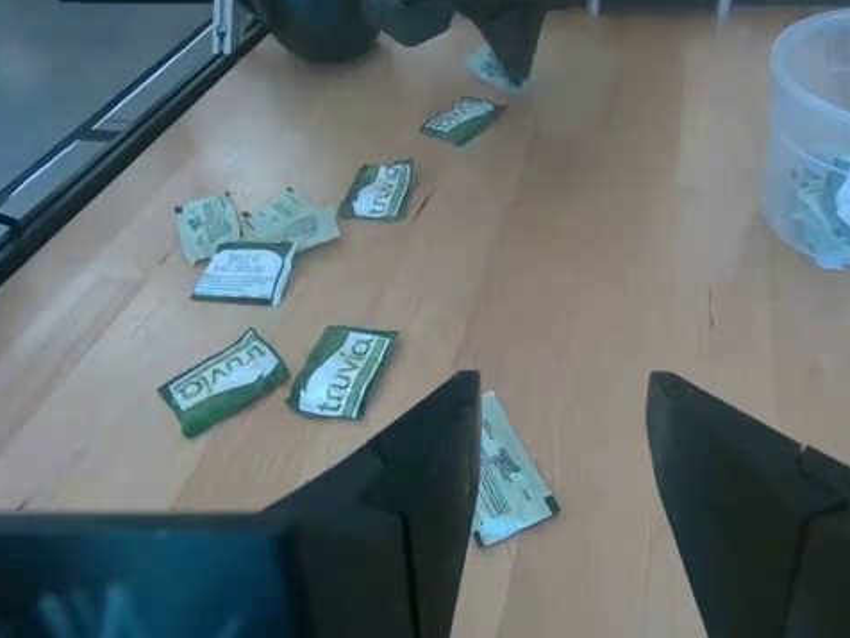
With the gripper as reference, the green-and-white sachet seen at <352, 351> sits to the left.
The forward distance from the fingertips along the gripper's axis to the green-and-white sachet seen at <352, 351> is 15.5 cm.
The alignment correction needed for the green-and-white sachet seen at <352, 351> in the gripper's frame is 8.4 cm left and 5.6 cm down.
